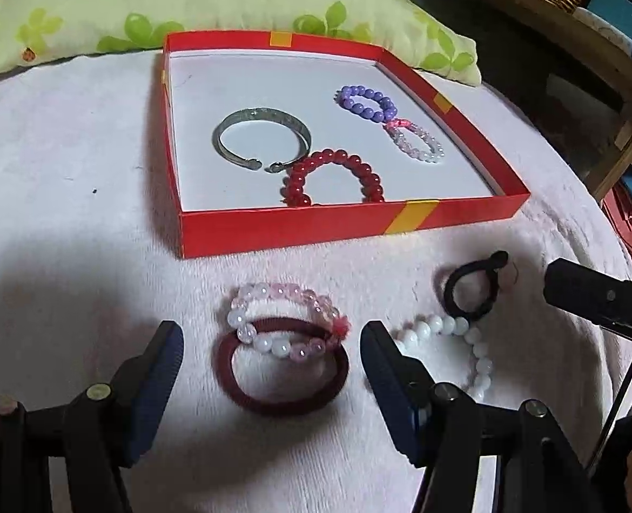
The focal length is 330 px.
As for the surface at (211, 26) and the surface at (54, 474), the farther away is the surface at (211, 26).
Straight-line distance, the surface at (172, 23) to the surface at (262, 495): 413 mm.
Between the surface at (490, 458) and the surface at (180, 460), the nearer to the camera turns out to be the surface at (180, 460).
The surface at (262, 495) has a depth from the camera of 103 mm.
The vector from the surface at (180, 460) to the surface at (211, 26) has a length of 395 mm.
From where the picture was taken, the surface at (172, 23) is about 272 mm away.
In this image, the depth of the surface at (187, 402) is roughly 116 mm.
